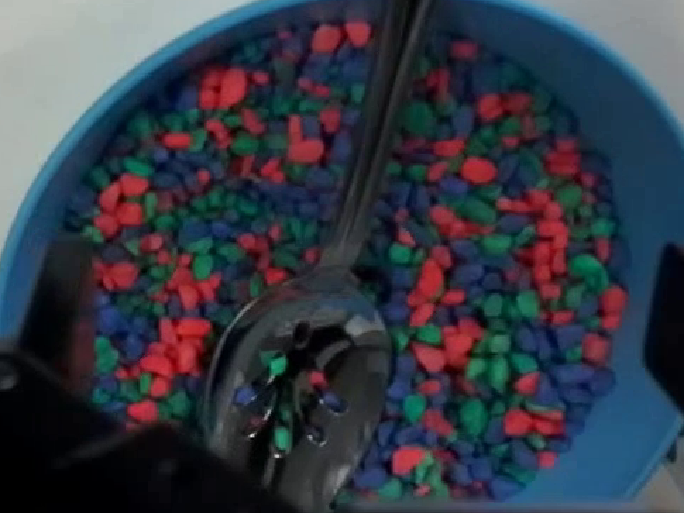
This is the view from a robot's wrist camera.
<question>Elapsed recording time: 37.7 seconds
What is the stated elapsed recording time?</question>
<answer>37.7 seconds</answer>
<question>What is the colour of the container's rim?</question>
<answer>Blue</answer>
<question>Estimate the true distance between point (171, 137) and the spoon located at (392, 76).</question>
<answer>5.7cm</answer>
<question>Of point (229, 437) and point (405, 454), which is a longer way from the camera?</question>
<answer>point (405, 454)</answer>
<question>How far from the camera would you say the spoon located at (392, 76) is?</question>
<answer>22.0cm</answer>
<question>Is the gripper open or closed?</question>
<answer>The gripper is open.</answer>
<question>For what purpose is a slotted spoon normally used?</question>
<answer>Lifting food out of liquid</answer>
